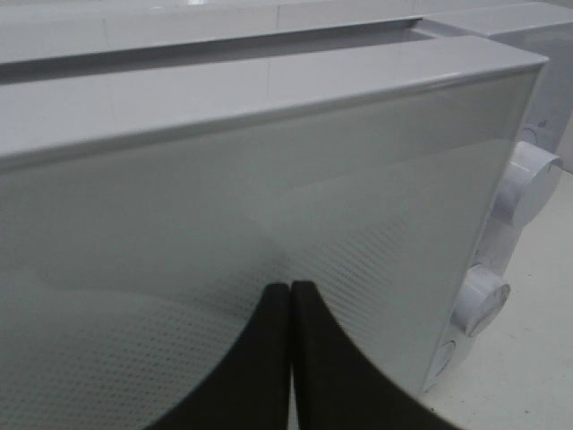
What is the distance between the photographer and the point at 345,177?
0.12m

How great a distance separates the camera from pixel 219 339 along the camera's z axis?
12.2 cm

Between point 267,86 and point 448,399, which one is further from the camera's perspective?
point 448,399

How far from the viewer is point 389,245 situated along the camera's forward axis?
14.9cm

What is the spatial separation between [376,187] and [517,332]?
1.001 feet

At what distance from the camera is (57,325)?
0.09 meters

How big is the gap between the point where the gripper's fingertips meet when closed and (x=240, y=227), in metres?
0.03

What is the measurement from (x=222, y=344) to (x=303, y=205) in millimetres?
45

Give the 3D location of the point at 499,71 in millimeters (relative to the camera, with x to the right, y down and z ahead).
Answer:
(64, -37, 133)

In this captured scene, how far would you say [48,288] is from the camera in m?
0.09

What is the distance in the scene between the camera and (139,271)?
9.8 centimetres

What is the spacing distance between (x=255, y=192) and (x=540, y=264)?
1.373 feet

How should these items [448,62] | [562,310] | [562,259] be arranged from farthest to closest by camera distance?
[562,259] → [562,310] → [448,62]

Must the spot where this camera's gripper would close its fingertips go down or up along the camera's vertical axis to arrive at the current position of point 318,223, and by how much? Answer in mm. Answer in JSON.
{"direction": "up", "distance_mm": 24}

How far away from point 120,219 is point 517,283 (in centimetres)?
41.0

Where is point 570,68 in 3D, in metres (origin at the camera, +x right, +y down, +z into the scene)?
(0.127, -0.056, 0.198)

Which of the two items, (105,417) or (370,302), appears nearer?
(105,417)

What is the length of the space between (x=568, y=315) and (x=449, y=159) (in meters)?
0.32

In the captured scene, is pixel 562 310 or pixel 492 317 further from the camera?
pixel 562 310

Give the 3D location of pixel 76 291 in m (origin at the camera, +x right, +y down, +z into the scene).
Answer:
(-0.043, 0.020, 0.093)

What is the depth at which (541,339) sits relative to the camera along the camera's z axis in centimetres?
35.7

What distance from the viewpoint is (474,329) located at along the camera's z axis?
0.24 meters

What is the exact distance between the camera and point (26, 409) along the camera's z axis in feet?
0.32

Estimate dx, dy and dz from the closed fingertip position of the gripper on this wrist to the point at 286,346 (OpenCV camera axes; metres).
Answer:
(0.000, 0.000, -0.027)

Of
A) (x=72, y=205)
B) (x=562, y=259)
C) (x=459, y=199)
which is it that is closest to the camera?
(x=72, y=205)

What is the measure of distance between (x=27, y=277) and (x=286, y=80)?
72mm

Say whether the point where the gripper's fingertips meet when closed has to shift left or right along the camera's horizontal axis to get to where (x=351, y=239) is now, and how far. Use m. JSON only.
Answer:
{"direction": "right", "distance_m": 0.020}
